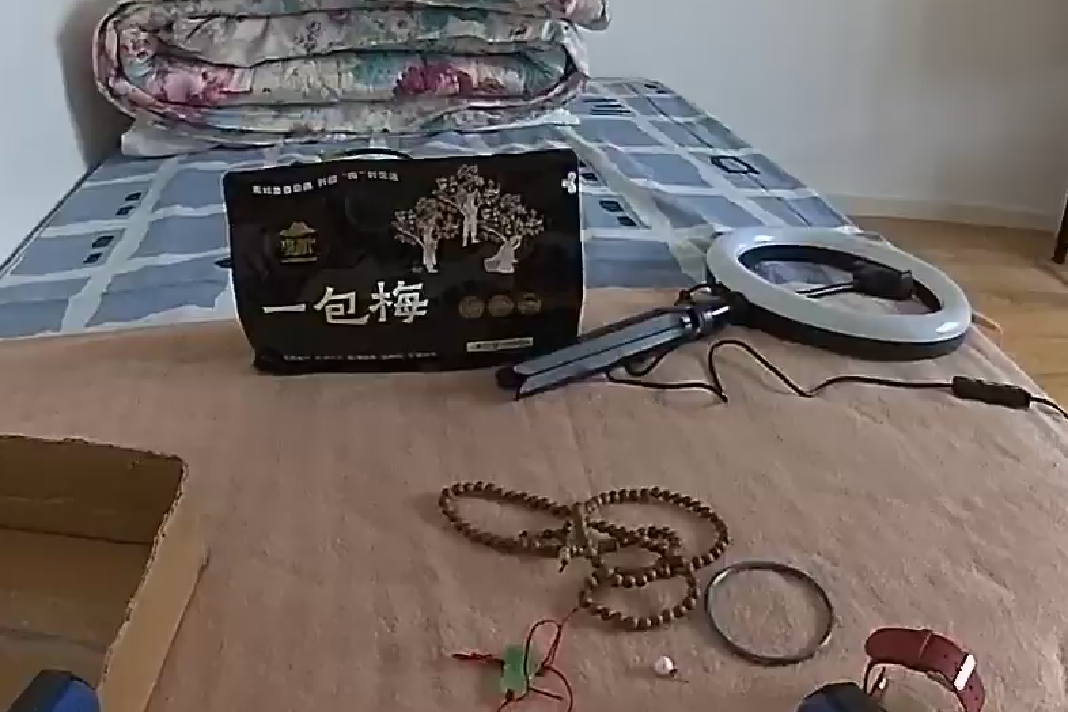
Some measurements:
If you cut the picture in two and binned the half with the part of the cardboard box at [8, 560], which half, right or left, did you bin?
left
Would the black snack bag at [363, 265] appear on the left or right if this photo were shown unmirrored?
left
